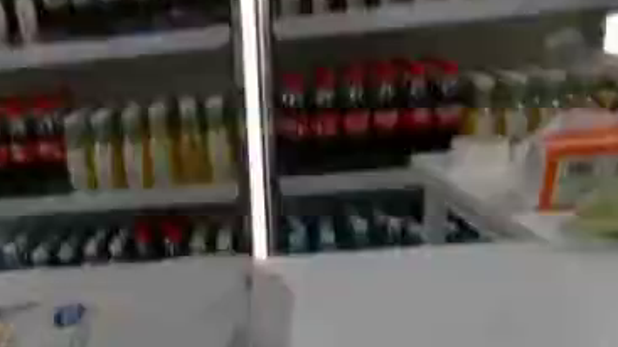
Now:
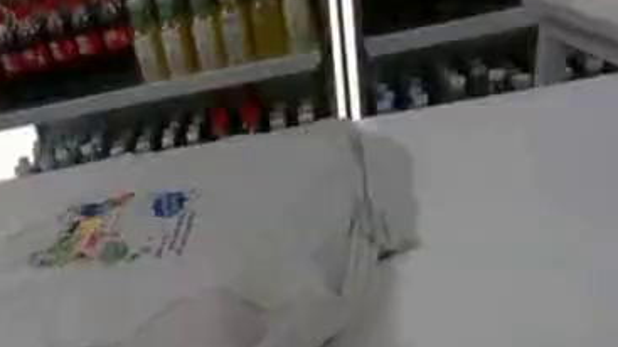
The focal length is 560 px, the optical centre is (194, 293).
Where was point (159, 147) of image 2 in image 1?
[79, 256]
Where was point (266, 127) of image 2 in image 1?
[185, 247]
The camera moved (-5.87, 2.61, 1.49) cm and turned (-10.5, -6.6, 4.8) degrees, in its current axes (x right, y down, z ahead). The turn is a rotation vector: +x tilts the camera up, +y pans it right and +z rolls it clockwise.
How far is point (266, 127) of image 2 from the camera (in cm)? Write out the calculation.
Match in image 1: (185, 247)
Lens distortion: small
Corrected for the turn = (185, 247) rotated by (10.5, 6.6, -4.8) degrees = (242, 139)
Disparity in x = 242 - 266 = -24 px
Pixels from centre = 242 - 194 = 48 px
Depth = (focal length * move right - pixels from centre * move ahead) / disparity = (560 * (-5.87) - 48 * 1.49) / (-24) = (-3287.2 - 71.52) / (-24) = -3358.72 / (-24) = 139.9 cm
